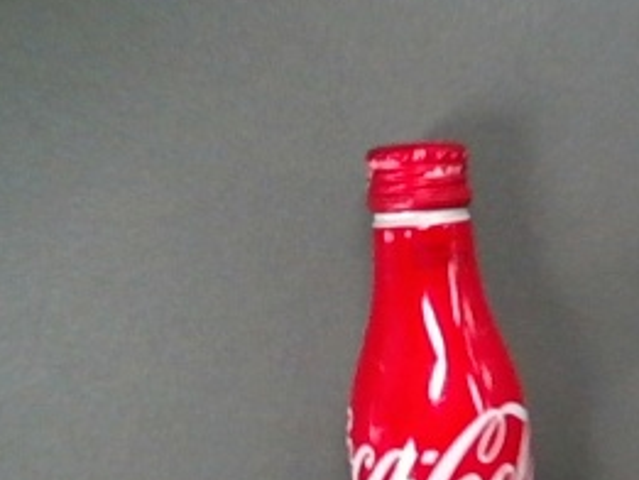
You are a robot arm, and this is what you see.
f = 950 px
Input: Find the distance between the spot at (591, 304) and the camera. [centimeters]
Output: Roughly 27.9cm from the viewpoint.
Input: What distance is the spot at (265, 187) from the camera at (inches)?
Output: Roughly 11.5in.
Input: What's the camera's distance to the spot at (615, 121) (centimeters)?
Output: I'd say 27.5cm.
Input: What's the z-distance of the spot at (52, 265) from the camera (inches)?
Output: The camera is 12.0in from the spot at (52, 265).
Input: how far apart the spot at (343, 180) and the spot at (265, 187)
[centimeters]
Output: I'd say 2.4cm.
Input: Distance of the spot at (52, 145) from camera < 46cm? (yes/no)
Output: yes
